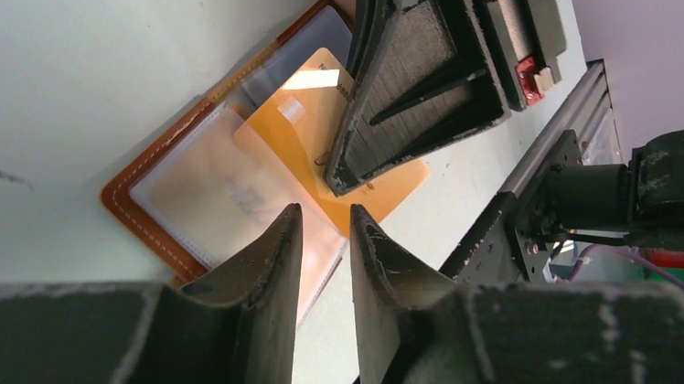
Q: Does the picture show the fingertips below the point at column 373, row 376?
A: no
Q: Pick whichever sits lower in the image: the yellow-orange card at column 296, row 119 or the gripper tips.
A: the gripper tips
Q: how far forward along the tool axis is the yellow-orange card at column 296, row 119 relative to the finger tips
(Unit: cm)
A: 4.4cm
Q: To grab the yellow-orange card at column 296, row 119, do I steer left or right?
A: left
